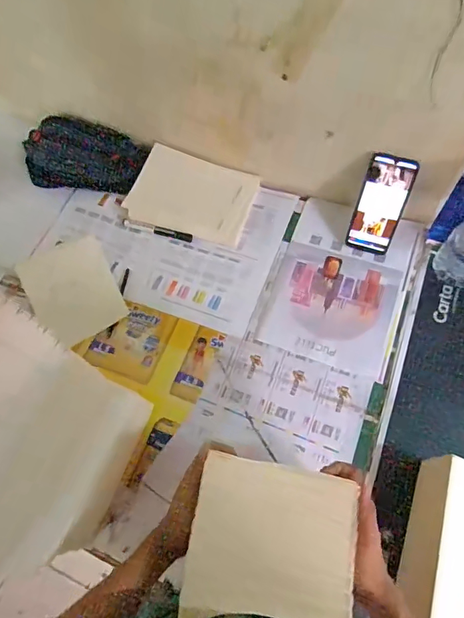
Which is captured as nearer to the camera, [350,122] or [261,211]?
[350,122]

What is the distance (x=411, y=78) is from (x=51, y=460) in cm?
68.0

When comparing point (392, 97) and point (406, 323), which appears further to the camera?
point (406, 323)

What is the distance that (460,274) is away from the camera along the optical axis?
0.815 metres

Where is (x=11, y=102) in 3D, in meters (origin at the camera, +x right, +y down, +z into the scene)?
(-0.560, -0.525, 1.097)

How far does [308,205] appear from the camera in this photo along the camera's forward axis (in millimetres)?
890

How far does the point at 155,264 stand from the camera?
0.862 meters

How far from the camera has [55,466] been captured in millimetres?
469

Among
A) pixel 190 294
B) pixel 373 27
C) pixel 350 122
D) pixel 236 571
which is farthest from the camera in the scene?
pixel 190 294

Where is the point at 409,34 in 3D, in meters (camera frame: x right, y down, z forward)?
(0.234, -0.362, 0.569)

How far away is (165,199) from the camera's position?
0.896 m

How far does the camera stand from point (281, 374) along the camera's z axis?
735 millimetres

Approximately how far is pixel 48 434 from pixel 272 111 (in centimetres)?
63.1

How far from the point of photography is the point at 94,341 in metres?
0.772

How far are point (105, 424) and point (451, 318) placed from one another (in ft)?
2.130

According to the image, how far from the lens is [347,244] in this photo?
835 mm

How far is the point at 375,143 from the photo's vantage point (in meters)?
0.734

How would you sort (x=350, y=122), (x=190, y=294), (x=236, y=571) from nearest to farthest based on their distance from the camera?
(x=236, y=571) → (x=350, y=122) → (x=190, y=294)

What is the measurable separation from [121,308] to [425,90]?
0.610 meters

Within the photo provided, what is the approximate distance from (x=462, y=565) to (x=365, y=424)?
0.217 meters

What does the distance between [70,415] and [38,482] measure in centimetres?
7.6

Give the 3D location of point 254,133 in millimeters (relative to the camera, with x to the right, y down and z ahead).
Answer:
(42, -335, 822)

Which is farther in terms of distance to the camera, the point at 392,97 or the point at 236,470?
the point at 392,97
